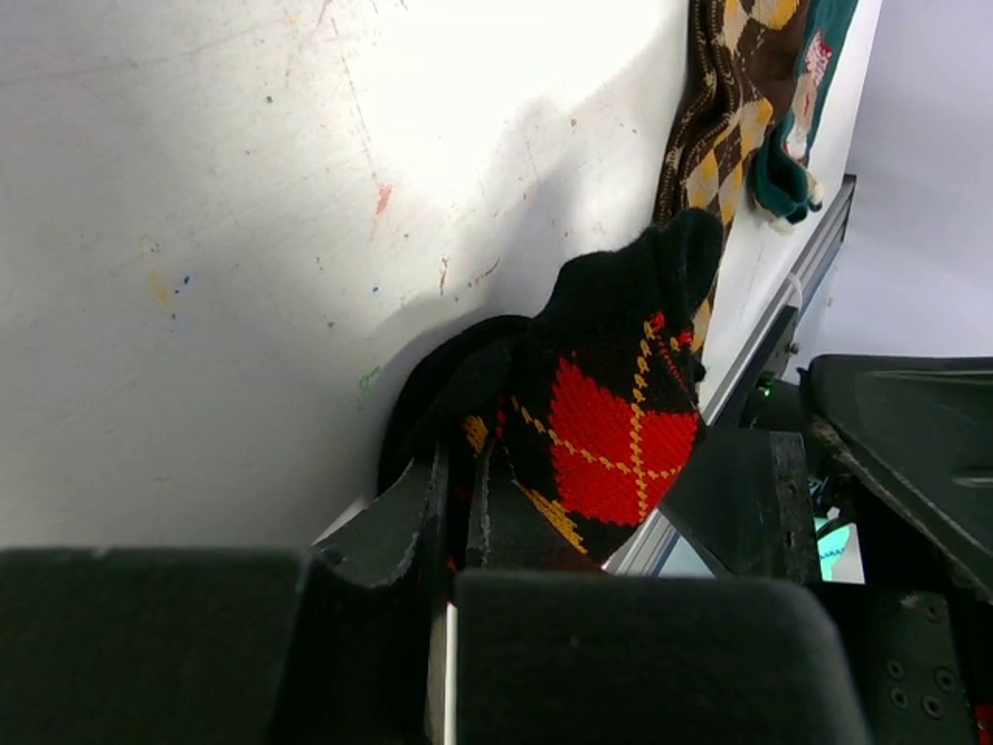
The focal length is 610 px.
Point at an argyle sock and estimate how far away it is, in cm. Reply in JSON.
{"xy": [584, 396], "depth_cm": 13.2}
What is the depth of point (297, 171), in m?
0.104
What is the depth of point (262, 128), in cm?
9.7
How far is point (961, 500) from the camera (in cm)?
11.7
